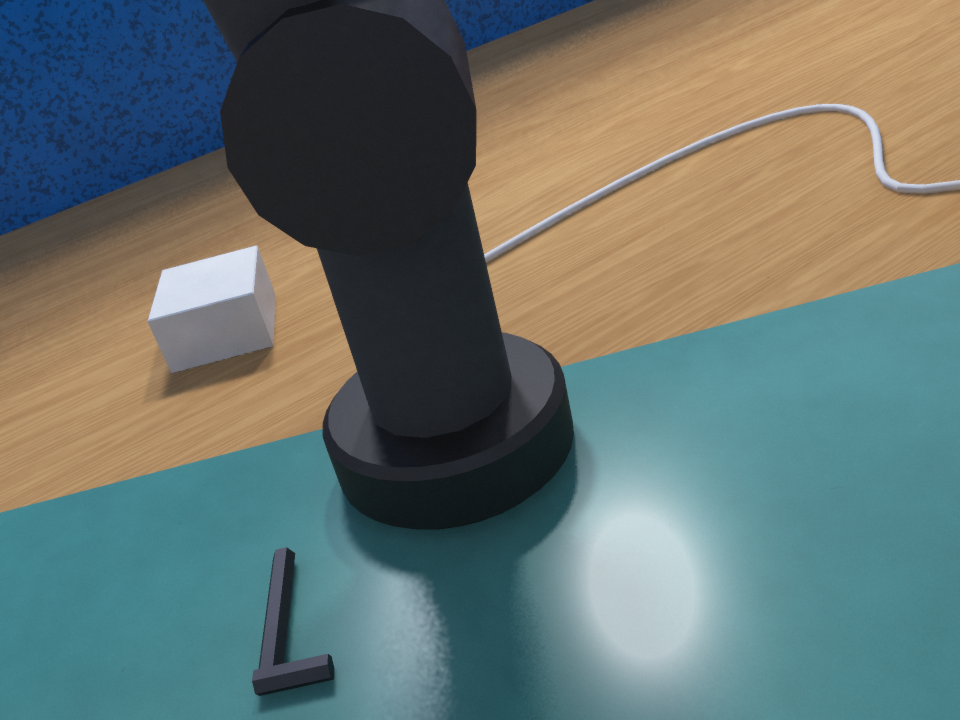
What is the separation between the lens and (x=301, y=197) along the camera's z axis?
0.327 m

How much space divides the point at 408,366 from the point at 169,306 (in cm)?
24.1

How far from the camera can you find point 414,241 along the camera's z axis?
355mm

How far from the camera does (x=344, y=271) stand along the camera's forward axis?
0.365 metres

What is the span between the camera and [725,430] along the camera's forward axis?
0.420 meters

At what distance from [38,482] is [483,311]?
276 millimetres

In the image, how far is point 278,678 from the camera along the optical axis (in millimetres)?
342

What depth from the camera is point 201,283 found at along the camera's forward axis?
22.89 inches

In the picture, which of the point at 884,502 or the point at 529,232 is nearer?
the point at 884,502

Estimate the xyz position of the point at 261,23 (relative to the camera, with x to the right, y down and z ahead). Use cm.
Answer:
(-7.3, -11.2, 31.1)

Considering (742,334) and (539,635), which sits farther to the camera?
(742,334)

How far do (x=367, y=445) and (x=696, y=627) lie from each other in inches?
6.15

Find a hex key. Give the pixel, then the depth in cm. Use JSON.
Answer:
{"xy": [276, 637], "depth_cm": 35.8}

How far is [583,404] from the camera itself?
18.04 inches

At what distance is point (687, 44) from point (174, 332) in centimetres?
60.9

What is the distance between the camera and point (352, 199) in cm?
32.8

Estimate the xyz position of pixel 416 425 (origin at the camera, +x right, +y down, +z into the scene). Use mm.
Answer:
(-27, 28, 399)

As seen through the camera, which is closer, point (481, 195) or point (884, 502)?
point (884, 502)
